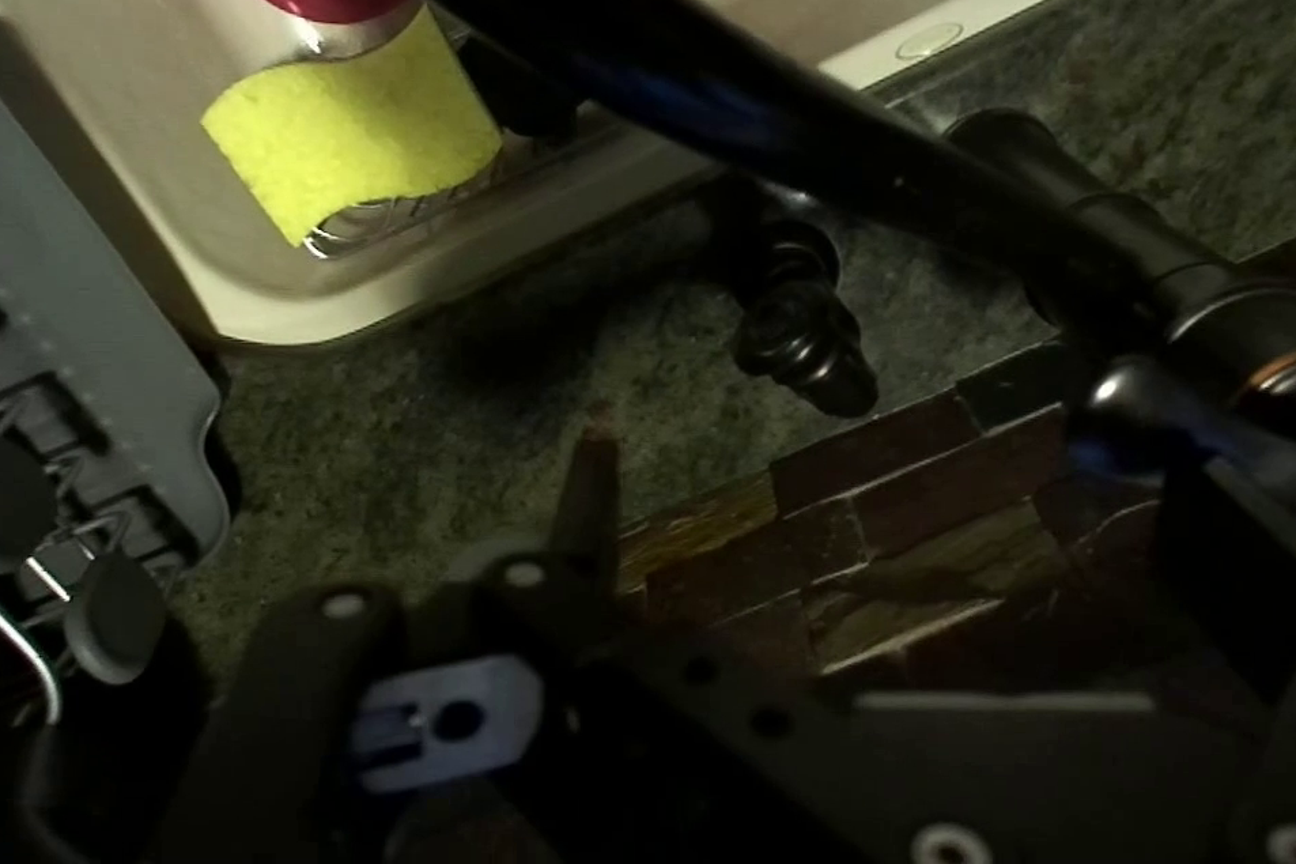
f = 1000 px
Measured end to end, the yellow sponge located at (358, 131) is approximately 11 cm.
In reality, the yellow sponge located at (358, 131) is 6 cm wide.
